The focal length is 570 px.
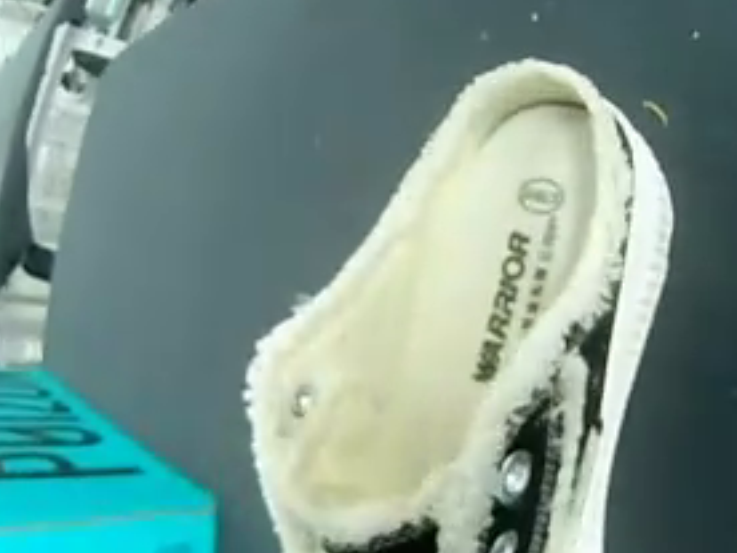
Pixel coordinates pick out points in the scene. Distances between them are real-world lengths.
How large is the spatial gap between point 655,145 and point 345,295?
0.124 metres

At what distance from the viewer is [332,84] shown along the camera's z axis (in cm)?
30.2

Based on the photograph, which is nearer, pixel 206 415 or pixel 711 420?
pixel 711 420

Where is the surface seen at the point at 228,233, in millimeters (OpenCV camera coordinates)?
(-85, -28, 341)

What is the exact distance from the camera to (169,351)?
1.200ft

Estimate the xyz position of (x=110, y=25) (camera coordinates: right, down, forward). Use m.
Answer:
(-1.383, -1.453, 2.677)

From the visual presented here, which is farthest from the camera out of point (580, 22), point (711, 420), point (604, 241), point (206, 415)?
point (206, 415)

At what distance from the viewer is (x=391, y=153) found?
26.3 cm

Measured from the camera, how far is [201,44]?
1.410ft

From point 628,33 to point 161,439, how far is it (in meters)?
0.361

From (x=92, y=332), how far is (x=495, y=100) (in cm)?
42.5

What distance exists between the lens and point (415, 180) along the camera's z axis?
0.178 metres

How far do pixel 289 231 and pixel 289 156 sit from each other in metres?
0.046

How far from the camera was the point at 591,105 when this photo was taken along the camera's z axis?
149mm

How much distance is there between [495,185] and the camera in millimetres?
182

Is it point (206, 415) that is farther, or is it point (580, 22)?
point (206, 415)

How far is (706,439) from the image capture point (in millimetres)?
150
